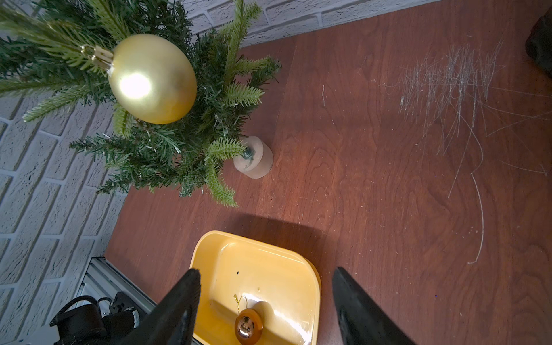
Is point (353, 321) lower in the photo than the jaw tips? yes
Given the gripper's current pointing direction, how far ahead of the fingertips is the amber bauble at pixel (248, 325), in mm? ~115 millimeters
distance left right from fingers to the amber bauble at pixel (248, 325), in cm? left 3.2 centimeters
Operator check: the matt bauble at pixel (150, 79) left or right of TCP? left
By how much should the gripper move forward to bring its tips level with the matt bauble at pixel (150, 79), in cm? ~7.3 centimeters
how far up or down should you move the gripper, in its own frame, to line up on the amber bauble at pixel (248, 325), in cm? down 26.8 centimeters
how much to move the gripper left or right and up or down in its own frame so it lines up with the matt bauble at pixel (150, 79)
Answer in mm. left 76 millimeters, up 81 millimeters
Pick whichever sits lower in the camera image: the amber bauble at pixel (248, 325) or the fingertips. the amber bauble at pixel (248, 325)
